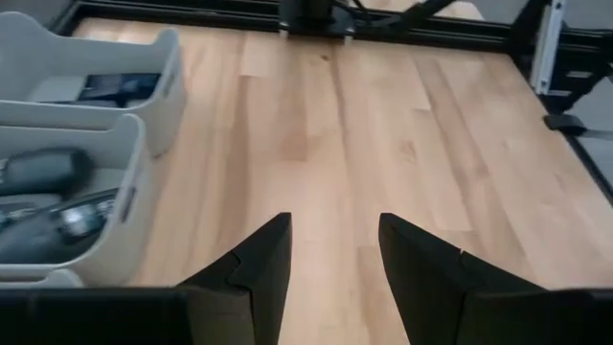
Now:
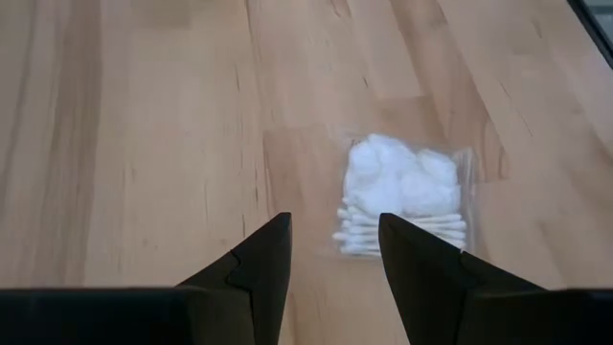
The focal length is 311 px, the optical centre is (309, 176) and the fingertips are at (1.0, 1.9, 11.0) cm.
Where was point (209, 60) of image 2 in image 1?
[320, 189]
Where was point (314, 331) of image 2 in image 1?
out of view
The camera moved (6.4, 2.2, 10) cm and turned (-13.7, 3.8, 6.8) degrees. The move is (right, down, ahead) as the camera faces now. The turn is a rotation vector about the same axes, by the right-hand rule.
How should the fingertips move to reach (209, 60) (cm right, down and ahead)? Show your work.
Match in image 1: (320, 189)
Lens distortion: small
Without the rotation = (320, 189) rotated by (13.7, -3.8, -6.8) degrees = (296, 114)
Parallax in x = 296 - 209 = 87 px
Pixels from centre = 296 - 309 = -13 px
Depth = (focal length * move right - pixels from centre * move ahead) / parallax = (311 * 6.4 - (-13) * 10) / 87 = (1990.4 - (-130)) / 87 = 2120.4 / 87 = 24.4 cm
Right of the camera = (x - centre x) * depth / focal length = (209 - 309) * 24.4 / 311 = -7.8 cm
Down from the camera = (y - centre y) * depth / focal length = (60 - 176) * 24.4 / 311 = -9.1 cm
Offset = (right, down, depth) - fingertips = (-7.8, -9.1, 24.4) - (1.0, 1.9, 11.0) = (-8.8, -11.0, 13.4) cm
Between the fingers? no
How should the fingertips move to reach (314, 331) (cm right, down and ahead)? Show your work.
Match in image 1: out of view, so can't triangulate
Depth ~ 17.9 cm
Right of the camera = (x - centre x) * depth / focal length = (314 - 309) * 17.9 / 311 = 0.3 cm
Down from the camera = (y - centre y) * depth / focal length = (331 - 176) * 17.9 / 311 = 8.9 cm
Offset = (right, down, depth) - fingertips = (0.3, 8.9, 17.9) - (1.0, 1.9, 11.0) = (-0.7, 7.0, 6.9) cm
Between the fingers? no
